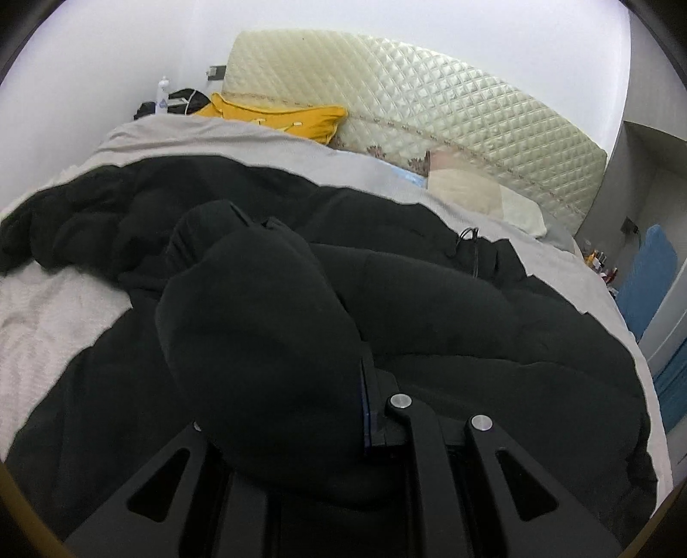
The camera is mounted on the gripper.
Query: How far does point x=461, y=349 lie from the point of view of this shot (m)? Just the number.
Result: 0.108
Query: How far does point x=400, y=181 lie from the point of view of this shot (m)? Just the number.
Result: 0.559
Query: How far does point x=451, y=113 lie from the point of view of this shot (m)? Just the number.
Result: 0.761
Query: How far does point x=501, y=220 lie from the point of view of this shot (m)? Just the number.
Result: 0.611
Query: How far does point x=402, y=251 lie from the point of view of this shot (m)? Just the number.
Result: 0.274
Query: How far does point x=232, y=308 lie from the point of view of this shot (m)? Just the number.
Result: 0.080
